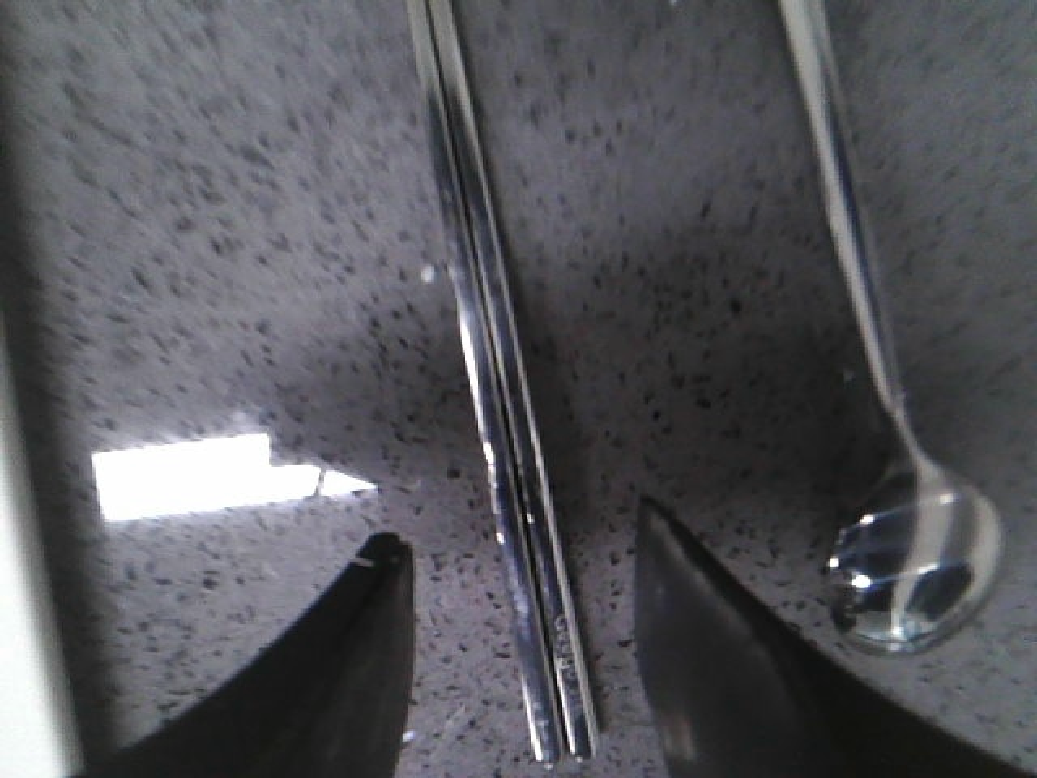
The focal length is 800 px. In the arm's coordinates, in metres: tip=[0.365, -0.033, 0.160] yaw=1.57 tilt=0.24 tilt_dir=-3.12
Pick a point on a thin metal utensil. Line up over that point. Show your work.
Thin metal utensil: pixel (556, 688)
Spot straight below the gripper: (532, 496)
Offset right in the picture ≈ 0.004 m
Offset up in the picture ≈ -0.042 m
Picture right, in the arm's axes = (cos(yaw), sin(yaw)) = (cos(1.57), sin(1.57)) = (0.001, 1.000)
Picture up, in the arm's axes = (-sin(yaw), cos(yaw)) = (-1.000, 0.001)
Move = offset right × picture right + offset up × picture up = 0.004 × (0.001, 1.000) + (-0.042) × (-1.000, 0.001) = (0.042, 0.004) m
New position = tip + move = (0.365, -0.033) + (0.042, 0.004) = (0.407, -0.029) m
Length of the move = √(0.042² + 0.004²) = 0.042 m
Lined up to begin with (within 0.02 m)? 0.042 ≥ 0.02, so no
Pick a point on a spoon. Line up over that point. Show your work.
Spoon: pixel (913, 566)
Spot straight below the gripper: (532, 496)
Offset right in the picture ≈ 0.080 m
Offset up in the picture ≈ -0.017 m
Picture right, in the arm's axes = (cos(yaw), sin(yaw)) = (cos(1.57), sin(1.57)) = (0.001, 1.000)
Picture up, in the arm's axes = (-sin(yaw), cos(yaw)) = (-1.000, 0.001)
Move = offset right × picture right + offset up × picture up = 0.080 × (0.001, 1.000) + (-0.017) × (-1.000, 0.001) = (0.017, 0.080) m
New position = tip + move = (0.365, -0.033) + (0.017, 0.080) = (0.382, 0.047) m
Length of the move = √(0.017² + 0.080²) = 0.082 m
Lined up to begin with (within 0.02 m)? 0.082 ≥ 0.02, so no
